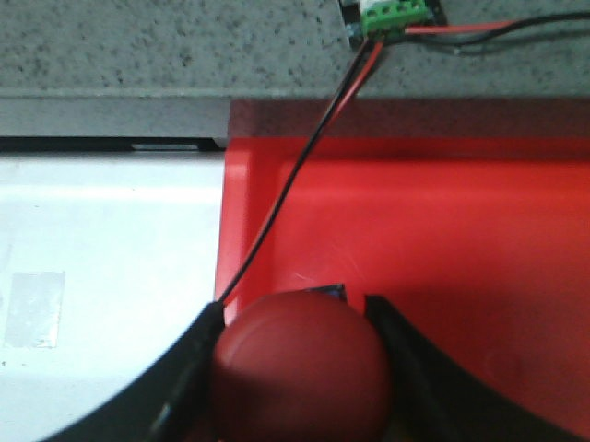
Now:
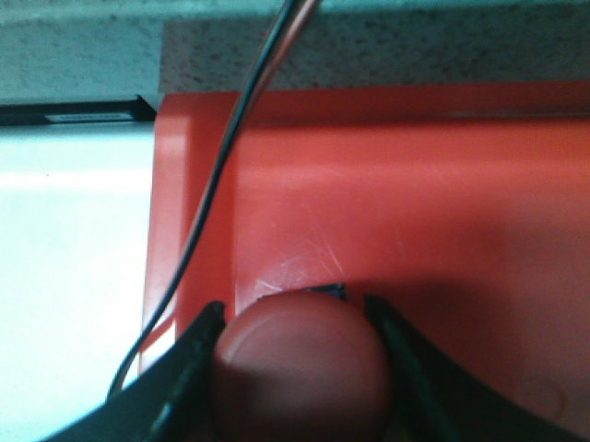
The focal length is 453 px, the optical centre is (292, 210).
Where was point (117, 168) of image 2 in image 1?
[187, 186]
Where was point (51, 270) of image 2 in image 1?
[136, 261]
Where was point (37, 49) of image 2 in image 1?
[170, 110]
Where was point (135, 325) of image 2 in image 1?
[200, 304]
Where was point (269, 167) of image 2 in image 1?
[303, 188]
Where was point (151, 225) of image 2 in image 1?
[222, 228]
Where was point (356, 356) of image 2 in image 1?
moved
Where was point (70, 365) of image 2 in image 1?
[150, 333]
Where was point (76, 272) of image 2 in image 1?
[155, 263]
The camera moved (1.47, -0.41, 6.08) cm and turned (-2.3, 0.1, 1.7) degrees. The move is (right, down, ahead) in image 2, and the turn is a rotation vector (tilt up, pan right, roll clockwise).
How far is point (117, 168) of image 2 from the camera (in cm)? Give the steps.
Same point in image 1: (187, 186)
Lens distortion: small
With the camera's turn undone = (187, 186) rotated by (2.3, -0.1, -1.7) degrees = (185, 171)
Parallax in x = 185 - 117 = 68 px
Pixels from centre = 185 - 292 = -107 px
Depth = (focal length · move right - pixels from centre · move ahead) / parallax = (453 · 1.47 - (-107) · 6.08) / 68 = (665.91 - (-650.56)) / 68 = 1316.47 / 68 = 19.4 cm
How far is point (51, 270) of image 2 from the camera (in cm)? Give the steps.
Same point in image 1: (136, 261)
Lens distortion: small
With the camera's turn undone = (136, 261) rotated by (2.3, -0.1, -1.7) degrees = (137, 247)
Parallax in x = 137 - 51 = 86 px
Pixels from centre = 137 - 292 = -155 px
Depth = (focal length · move right - pixels from centre · move ahead) / parallax = (453 · 1.47 - (-155) · 6.08) / 86 = (665.91 - (-942.4)) / 86 = 1608.31 / 86 = 18.7 cm
